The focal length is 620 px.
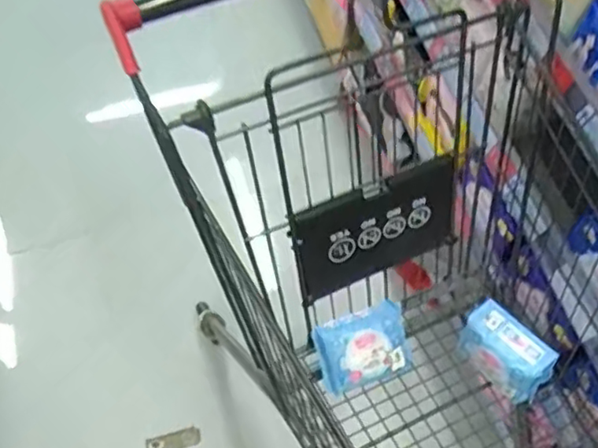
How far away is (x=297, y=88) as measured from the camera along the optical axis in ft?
2.134

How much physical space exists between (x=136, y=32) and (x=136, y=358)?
0.918 m

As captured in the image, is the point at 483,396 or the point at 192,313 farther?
the point at 192,313

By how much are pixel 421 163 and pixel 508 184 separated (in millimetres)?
176

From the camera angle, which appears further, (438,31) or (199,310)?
(199,310)

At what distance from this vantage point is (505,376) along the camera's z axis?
84.4 centimetres

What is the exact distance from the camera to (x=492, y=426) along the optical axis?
87.6 centimetres

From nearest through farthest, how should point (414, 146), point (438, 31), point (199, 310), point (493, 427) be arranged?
point (438, 31) < point (414, 146) < point (493, 427) < point (199, 310)

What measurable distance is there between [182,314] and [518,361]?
75.6 centimetres

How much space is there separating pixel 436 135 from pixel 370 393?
0.385m

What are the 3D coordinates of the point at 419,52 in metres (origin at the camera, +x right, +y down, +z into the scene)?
(0.135, -0.192, 0.696)

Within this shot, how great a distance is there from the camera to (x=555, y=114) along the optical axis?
28.50 inches

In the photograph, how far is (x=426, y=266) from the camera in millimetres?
944

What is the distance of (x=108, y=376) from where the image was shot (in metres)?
1.353

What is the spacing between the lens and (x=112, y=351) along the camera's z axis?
1375 mm

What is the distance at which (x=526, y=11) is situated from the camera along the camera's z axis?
0.736 meters

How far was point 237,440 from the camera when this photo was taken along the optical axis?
1261 millimetres

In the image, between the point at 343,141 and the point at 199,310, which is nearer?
the point at 343,141

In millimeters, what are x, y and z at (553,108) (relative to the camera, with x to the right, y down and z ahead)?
(295, -134, 724)

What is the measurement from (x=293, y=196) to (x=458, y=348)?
38.2 cm

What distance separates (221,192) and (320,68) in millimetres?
171

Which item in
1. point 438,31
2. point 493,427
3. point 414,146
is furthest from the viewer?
point 493,427

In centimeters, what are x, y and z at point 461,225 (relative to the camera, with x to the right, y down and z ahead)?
(24.3, 0.3, 93.6)
